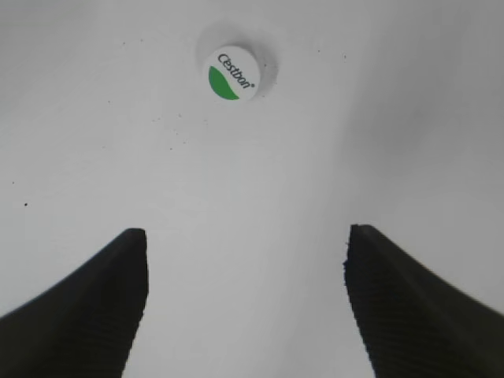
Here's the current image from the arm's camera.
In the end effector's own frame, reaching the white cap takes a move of 7 millimeters to the left, 38 millimeters up and 100 millimeters forward.
